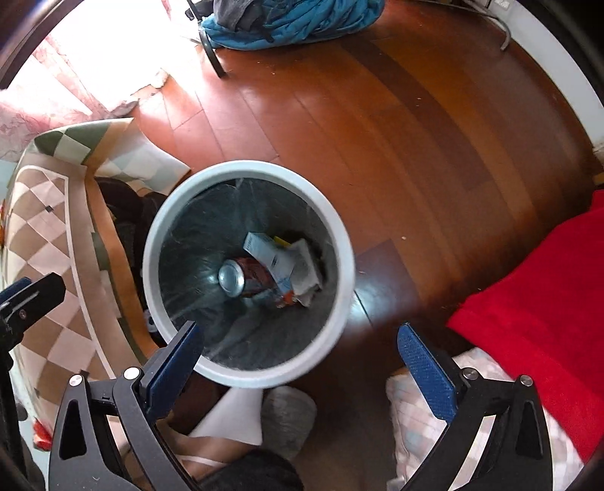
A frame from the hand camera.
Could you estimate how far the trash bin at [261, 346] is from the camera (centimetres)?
30.0 centimetres
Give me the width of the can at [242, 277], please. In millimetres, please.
68 millimetres
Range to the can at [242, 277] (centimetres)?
37.4 centimetres
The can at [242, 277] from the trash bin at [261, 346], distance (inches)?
4.9 inches
